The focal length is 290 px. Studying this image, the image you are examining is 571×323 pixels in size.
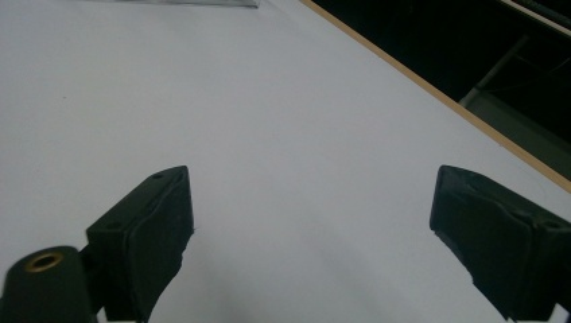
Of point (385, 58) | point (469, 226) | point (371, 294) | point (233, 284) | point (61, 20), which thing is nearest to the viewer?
point (469, 226)

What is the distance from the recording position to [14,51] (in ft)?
0.660

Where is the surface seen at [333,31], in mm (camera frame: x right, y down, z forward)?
(74, -198, 441)

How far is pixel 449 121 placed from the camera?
1.167 feet

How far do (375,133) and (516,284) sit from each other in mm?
226

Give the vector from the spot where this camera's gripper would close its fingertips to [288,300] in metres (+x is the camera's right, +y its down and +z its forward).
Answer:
(-0.007, 0.061, 0.034)

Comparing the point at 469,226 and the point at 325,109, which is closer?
the point at 469,226

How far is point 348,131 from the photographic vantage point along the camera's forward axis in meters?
0.270

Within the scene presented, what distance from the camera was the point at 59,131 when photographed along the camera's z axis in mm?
170

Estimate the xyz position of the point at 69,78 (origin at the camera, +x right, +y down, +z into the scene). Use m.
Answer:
(-0.149, -0.058, 0.201)

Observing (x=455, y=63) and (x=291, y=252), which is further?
(x=455, y=63)

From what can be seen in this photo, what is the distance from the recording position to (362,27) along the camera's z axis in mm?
1472

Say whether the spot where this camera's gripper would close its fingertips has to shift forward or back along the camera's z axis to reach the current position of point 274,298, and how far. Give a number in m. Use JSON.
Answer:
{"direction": "forward", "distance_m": 0.032}

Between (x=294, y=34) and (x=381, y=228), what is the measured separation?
0.289 metres

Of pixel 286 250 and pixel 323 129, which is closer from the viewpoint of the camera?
pixel 286 250

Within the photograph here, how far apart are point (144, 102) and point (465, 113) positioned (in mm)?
448

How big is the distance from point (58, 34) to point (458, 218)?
0.295 meters

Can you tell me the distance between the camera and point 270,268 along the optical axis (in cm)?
15.5

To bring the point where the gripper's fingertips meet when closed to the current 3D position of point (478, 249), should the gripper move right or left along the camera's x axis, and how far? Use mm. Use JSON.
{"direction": "right", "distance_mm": 42}

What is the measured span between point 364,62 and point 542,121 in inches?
64.85

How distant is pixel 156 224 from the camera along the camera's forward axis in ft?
0.232

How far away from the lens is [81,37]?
0.775 ft

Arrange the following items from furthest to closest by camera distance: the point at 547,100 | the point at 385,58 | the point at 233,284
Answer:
the point at 547,100 > the point at 385,58 > the point at 233,284

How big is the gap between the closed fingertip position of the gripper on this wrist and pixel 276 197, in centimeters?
7.9

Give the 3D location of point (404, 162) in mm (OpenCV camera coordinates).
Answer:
(110, 0, 266)

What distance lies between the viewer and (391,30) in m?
1.403

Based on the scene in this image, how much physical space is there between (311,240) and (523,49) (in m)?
1.624
